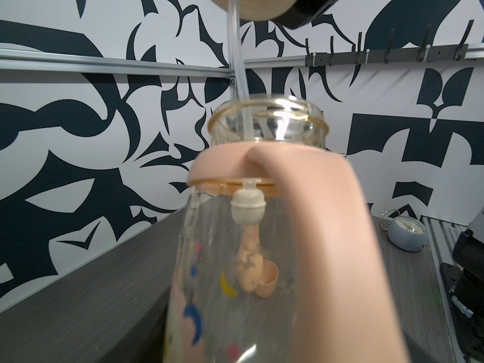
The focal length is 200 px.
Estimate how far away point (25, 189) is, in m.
0.40
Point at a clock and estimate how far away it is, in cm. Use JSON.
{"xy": [406, 230], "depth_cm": 51.5}
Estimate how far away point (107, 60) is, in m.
0.45
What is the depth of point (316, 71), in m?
0.70
